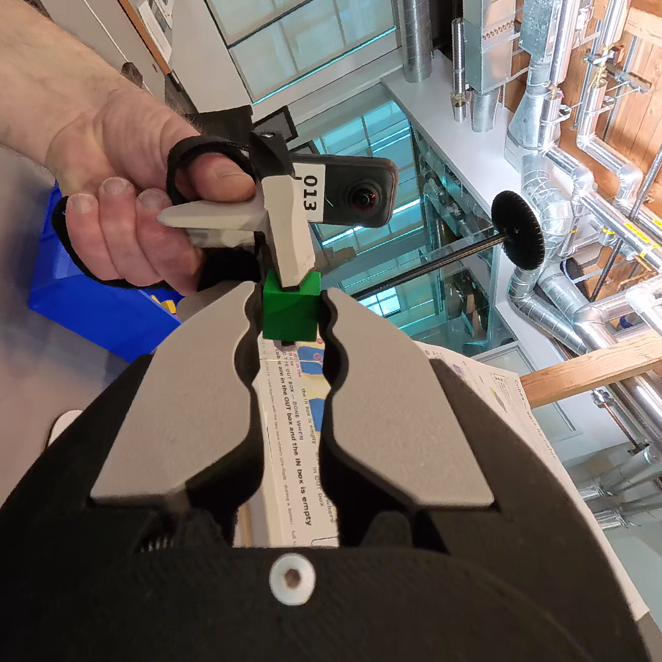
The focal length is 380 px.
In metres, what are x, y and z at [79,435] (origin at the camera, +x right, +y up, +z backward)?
(-0.049, -0.020, -0.070)

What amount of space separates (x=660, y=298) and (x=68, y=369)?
9.847 feet

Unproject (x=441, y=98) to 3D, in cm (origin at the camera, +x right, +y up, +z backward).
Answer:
(121.3, 265.7, -436.1)

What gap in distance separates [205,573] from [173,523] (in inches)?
0.62

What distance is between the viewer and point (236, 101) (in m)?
4.708

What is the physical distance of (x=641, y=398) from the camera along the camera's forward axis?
2.666 metres

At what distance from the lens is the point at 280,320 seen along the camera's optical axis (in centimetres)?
13.4

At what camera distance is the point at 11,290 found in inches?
12.06

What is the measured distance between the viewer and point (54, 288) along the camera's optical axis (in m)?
0.302

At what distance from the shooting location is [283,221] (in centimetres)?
13.7

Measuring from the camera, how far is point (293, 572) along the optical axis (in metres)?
0.054

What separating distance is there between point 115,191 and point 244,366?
14.2cm

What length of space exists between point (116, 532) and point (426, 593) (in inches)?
1.79

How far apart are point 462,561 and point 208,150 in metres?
0.163

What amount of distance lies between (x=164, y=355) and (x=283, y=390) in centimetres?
24.1

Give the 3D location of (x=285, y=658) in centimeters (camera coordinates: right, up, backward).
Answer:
(-0.6, -3.7, -4.5)

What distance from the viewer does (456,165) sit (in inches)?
151.21

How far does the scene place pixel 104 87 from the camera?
0.623ft
